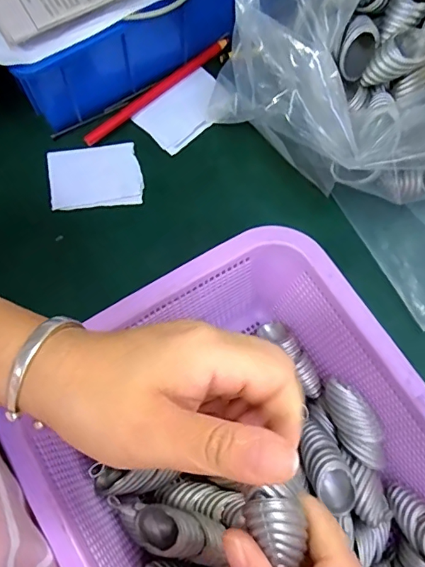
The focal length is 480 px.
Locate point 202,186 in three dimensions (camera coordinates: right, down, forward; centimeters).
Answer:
(-0.9, -8.2, 41.0)

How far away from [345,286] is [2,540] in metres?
0.231

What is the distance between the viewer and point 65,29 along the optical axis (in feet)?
1.120

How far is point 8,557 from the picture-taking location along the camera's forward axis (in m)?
0.209

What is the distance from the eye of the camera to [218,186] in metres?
0.409

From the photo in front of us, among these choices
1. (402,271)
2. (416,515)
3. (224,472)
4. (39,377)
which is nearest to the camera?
(224,472)

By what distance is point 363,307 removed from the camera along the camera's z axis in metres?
0.301

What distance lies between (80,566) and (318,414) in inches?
6.99

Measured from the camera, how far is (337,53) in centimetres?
33.1

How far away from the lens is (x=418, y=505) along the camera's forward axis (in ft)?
0.994

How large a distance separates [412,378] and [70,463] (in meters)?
0.213

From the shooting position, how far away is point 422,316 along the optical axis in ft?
1.250

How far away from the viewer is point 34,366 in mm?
191

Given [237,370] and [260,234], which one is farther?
[260,234]

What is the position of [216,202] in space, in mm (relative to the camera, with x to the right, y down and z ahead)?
(4, -68, 407)

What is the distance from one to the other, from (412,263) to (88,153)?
0.944 ft

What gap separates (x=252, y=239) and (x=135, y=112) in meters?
0.194

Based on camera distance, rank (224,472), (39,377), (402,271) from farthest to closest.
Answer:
(402,271)
(39,377)
(224,472)

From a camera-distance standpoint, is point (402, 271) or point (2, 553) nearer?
point (2, 553)

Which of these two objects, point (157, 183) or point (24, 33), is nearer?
point (24, 33)

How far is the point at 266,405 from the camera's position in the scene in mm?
202

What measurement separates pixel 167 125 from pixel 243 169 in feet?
0.262

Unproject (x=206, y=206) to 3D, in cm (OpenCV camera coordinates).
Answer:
(-0.5, -6.5, 40.5)
